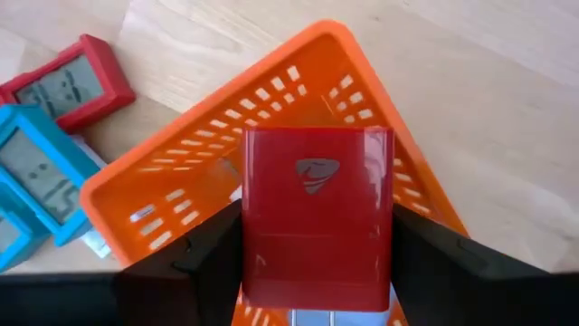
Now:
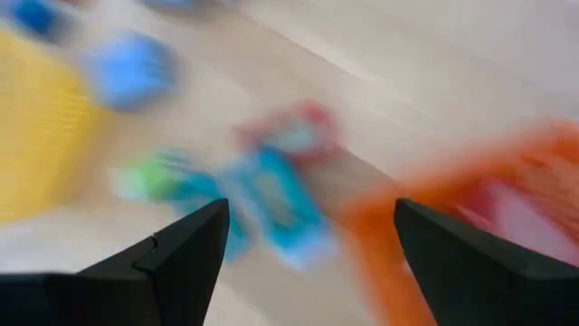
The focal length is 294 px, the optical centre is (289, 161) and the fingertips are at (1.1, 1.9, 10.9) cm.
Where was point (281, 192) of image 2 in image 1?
[54, 167]
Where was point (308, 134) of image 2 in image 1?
[81, 82]
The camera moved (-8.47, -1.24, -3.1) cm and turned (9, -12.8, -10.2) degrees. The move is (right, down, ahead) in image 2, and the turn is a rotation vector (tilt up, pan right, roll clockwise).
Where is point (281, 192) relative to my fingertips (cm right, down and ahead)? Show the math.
Same point in image 1: (54, 167)
Lens distortion: small
Without the rotation = (54, 167) rotated by (-9, 12.8, 10.2) degrees = (144, 178)
Parallax in x = 144 - 281 = -137 px
Pixels from centre = 144 - 289 = -145 px
Depth = (focal length · move right - pixels from centre · move ahead) / parallax = (294 · (-8.47) - (-145) · (-3.1)) / (-137) = (-2490.18 - 449.5) / (-137) = -2939.68 / (-137) = 21.5 cm
Right of the camera = (x - centre x) · depth / focal length = (281 - 289) · 21.5 / 294 = -0.6 cm
Down from the camera = (y - centre y) · depth / focal length = (192 - 161) · 21.5 / 294 = 2.3 cm
From the fingertips = (right, down, depth) - fingertips = (-0.6, 2.3, 21.5) - (1.1, 1.9, 10.9) = (-1.7, 0.4, 10.6) cm
Would closing now pinch that exact spot? no
